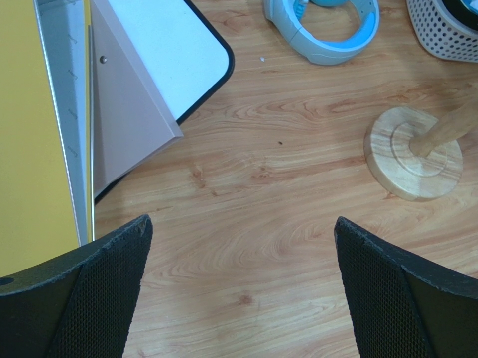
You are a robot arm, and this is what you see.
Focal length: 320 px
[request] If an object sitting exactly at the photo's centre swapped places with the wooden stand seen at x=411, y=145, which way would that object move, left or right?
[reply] Right
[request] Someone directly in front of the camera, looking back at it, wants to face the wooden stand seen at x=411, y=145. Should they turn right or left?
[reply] Left
